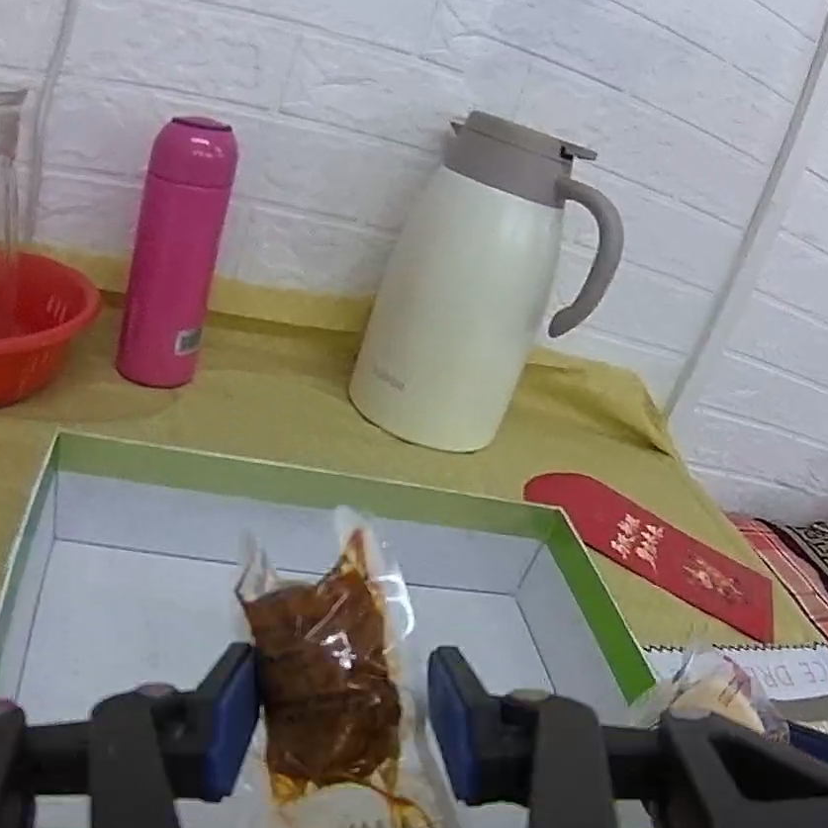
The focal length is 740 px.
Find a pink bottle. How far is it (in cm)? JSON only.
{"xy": [177, 255], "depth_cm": 49.6}
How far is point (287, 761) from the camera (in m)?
0.128
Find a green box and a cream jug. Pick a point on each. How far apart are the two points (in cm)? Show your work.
Green box: at (598, 587), depth ≈ 36.8 cm
Cream jug: at (469, 290), depth ≈ 53.0 cm
Gap in the image plane ≈ 20.1 cm
Depth gap = 53.0 - 36.8 = 16.2 cm
Straight-line distance = √(gap in the image plane² + depth gap²) = √(20.1² + 16.2²) = 25.8 cm
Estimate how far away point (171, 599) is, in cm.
36.1
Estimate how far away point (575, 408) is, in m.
0.715
